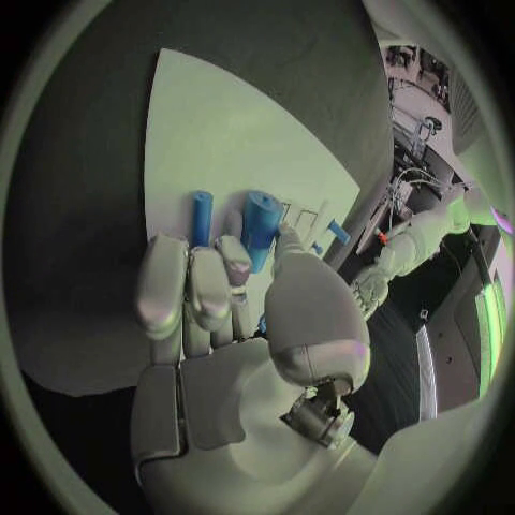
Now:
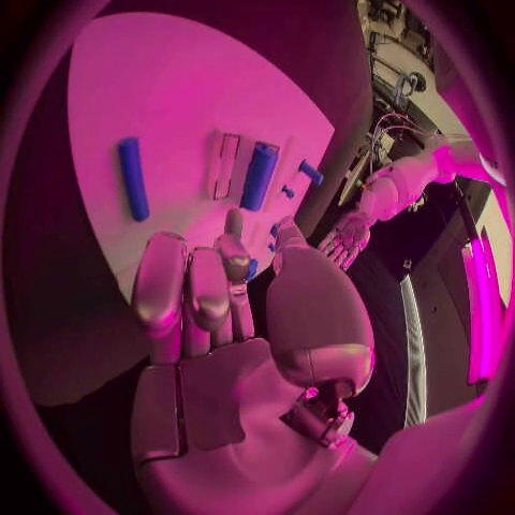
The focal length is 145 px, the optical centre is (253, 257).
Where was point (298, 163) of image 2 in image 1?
[328, 223]
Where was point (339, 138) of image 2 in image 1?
[363, 197]
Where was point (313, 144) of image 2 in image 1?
[342, 205]
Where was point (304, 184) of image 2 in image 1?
[330, 239]
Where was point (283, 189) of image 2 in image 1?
[313, 245]
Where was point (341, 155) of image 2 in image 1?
[364, 210]
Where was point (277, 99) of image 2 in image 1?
[318, 170]
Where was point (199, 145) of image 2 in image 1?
hidden
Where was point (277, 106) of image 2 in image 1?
[317, 177]
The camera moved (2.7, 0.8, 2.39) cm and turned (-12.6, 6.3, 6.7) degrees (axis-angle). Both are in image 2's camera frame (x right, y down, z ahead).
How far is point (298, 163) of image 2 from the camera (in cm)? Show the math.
Same point in image 1: (328, 223)
Lens distortion: too large to triangulate
Estimated depth ≈ 21.9 cm
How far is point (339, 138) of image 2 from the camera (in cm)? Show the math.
Same point in image 1: (363, 197)
Lens distortion: too large to triangulate
Estimated depth ≈ 28.7 cm
